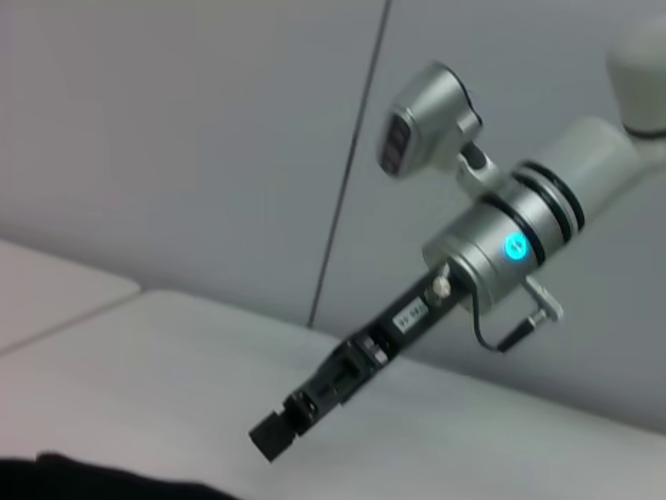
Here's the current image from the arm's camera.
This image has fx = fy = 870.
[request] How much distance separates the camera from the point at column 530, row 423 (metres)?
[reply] 0.749 metres
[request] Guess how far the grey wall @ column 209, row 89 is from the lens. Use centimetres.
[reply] 88.2 centimetres
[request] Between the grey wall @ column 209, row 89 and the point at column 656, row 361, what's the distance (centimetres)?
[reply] 51.2 centimetres
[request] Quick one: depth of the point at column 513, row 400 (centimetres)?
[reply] 79.7 centimetres
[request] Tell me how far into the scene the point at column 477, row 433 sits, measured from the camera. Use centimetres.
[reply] 70.1 centimetres
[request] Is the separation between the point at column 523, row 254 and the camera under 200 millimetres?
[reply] no
